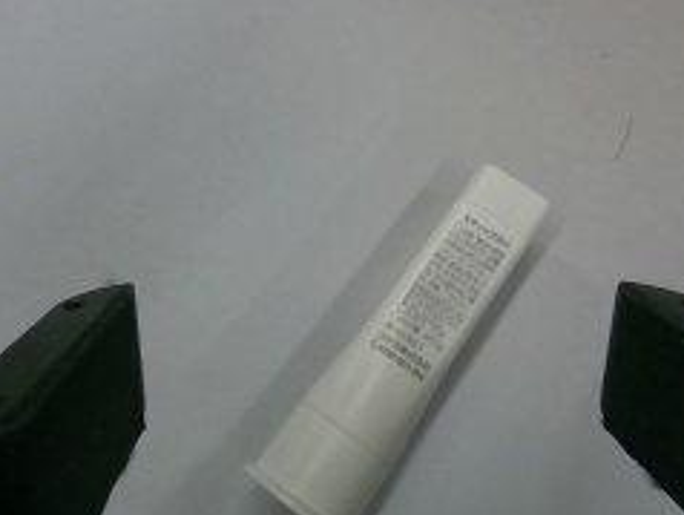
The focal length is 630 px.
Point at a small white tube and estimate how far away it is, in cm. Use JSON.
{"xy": [323, 467], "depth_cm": 12.2}
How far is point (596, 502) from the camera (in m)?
0.14
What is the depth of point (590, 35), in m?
0.18
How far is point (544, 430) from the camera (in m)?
0.15
